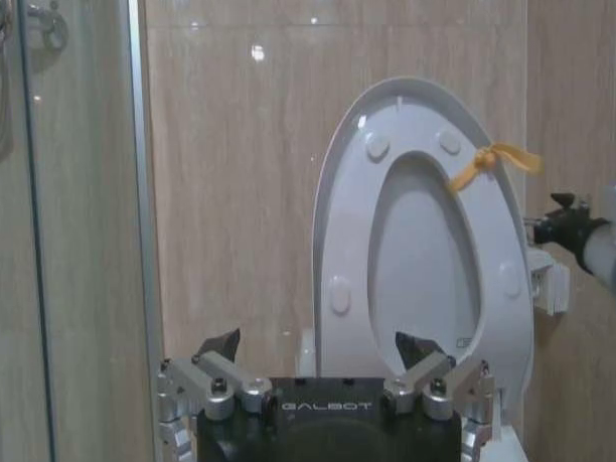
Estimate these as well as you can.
- closer to viewer the point at x=597, y=446 vs the point at x=511, y=108: point at x=597, y=446
- closer to viewer the point at x=331, y=176 vs the point at x=223, y=17: point at x=331, y=176
- closer to viewer the point at x=501, y=81 vs the point at x=87, y=154: point at x=87, y=154
- distance the point at x=597, y=446 to the point at x=511, y=108 (metres): 0.67
- viewer distance to the point at x=147, y=167 (metres): 0.85
- the point at x=87, y=154 ↔ the point at x=501, y=81 distance (metres): 1.12
- range the point at x=331, y=176 to the point at x=223, y=17 (metres): 0.52
